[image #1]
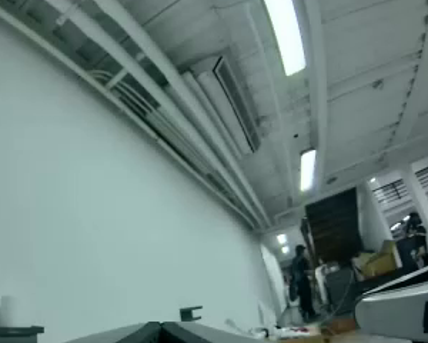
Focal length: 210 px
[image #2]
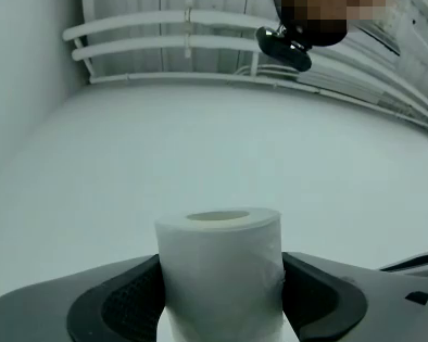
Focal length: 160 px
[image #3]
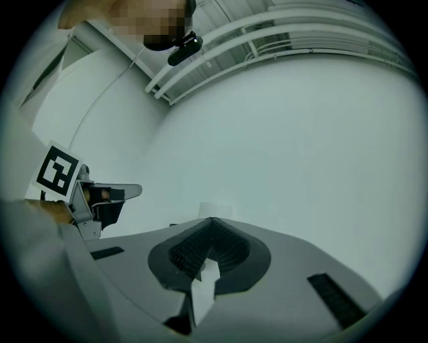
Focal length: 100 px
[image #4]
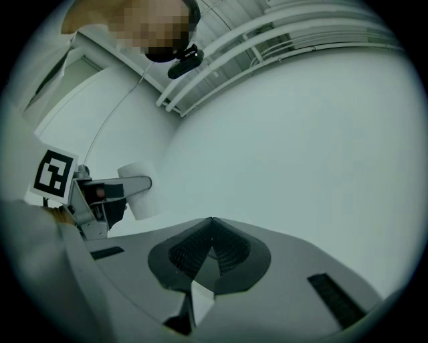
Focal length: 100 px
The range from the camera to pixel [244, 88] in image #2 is 1.18 m.
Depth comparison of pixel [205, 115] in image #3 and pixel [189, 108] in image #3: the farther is pixel [189, 108] in image #3.
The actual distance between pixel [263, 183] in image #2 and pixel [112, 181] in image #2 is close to 0.50 m.
